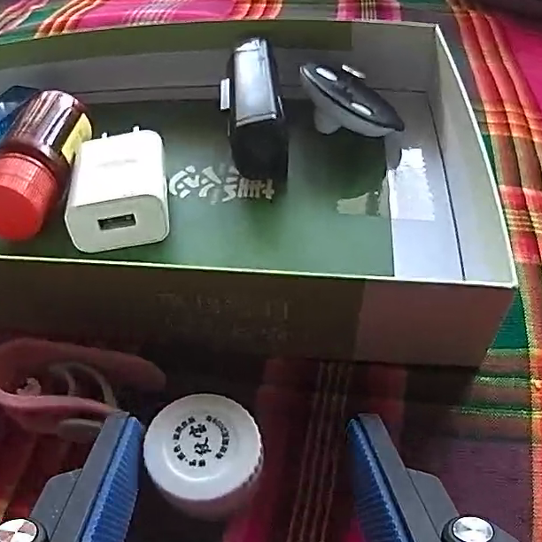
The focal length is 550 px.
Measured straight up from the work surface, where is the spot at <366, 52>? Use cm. about 2.2 centimeters
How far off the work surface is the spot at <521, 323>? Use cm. about 0.0 centimeters
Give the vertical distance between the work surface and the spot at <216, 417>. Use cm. about 1.8 centimeters
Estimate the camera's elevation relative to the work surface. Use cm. about 13.0 centimeters
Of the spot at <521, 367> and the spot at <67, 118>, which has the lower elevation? the spot at <521, 367>
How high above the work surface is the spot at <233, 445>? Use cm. about 1.8 centimeters
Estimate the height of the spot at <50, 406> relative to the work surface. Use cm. about 1.7 centimeters
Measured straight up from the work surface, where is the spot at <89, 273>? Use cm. about 3.3 centimeters
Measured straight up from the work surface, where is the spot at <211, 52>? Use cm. about 2.2 centimeters
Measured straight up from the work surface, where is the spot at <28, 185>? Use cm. about 2.7 centimeters
